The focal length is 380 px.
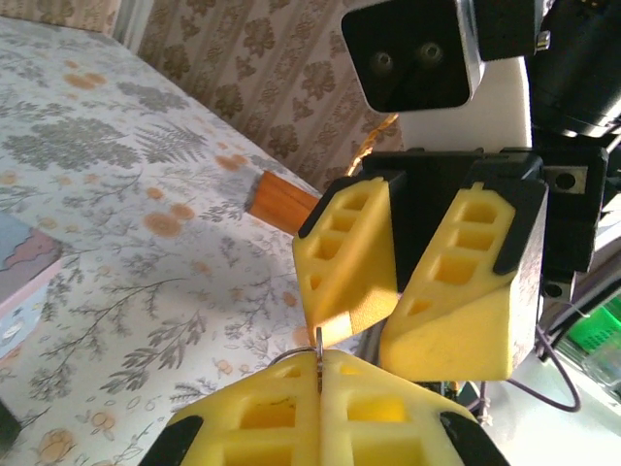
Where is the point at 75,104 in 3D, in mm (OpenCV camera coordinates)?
(-317, -172, 498)

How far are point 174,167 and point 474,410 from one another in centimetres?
49.4

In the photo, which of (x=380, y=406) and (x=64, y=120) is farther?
(x=64, y=120)

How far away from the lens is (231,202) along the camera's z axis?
0.52 meters

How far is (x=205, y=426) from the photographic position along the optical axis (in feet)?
0.20

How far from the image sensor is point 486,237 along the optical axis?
10.7 cm

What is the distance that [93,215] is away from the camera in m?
0.37

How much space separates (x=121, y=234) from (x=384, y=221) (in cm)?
31.5

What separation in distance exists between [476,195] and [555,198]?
0.04 metres

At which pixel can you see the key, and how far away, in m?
(319, 340), 0.100 m

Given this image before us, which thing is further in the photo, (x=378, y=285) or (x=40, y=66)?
(x=40, y=66)

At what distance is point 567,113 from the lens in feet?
0.57

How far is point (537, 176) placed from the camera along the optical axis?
125 millimetres

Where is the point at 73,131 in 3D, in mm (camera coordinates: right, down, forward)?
(-291, -123, 453)

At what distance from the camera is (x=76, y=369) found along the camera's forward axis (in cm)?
25.6

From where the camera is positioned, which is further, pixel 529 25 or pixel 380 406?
pixel 529 25

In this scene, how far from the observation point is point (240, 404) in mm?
69

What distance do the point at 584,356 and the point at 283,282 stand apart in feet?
2.45
